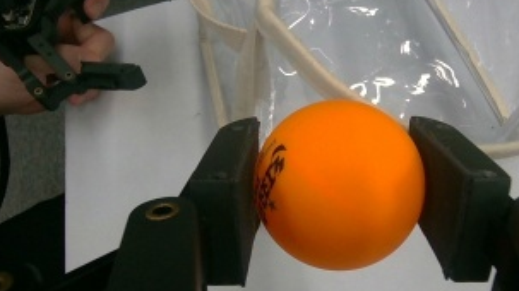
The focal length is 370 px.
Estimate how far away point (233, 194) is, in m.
0.077
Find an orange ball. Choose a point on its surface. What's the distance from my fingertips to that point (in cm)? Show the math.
Where the fingertips would meet: at (337, 177), depth ≈ 11.2 cm
Orange ball: at (340, 172), depth ≈ 8.4 cm
Ahead = object depth − fingertip depth = 8.4 − 11.2 = -2.8 cm
Right of the fingertips ≈ -0.2 cm
Down from the fingertips ≈ -0.3 cm
Total distance = √(ahead² + right² + down²) = √((-2.8)² + (-0.2)² + (-0.3)²) = 2.8 cm
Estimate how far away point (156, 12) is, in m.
0.410
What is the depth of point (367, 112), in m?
0.096
